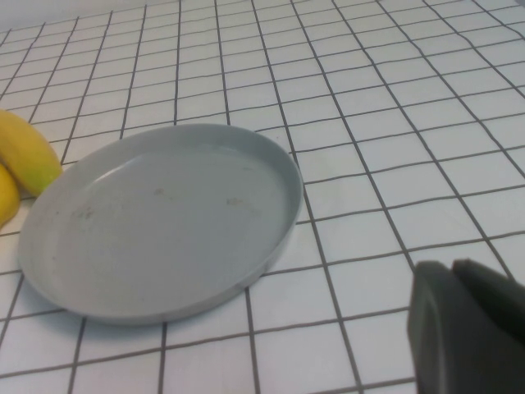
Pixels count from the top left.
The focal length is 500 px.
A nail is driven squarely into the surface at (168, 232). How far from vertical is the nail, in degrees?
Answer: 1
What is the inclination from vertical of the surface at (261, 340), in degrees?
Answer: 90
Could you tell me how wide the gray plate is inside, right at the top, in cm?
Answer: 18.3
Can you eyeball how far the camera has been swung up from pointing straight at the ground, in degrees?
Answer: 50
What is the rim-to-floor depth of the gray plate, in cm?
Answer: 1.5
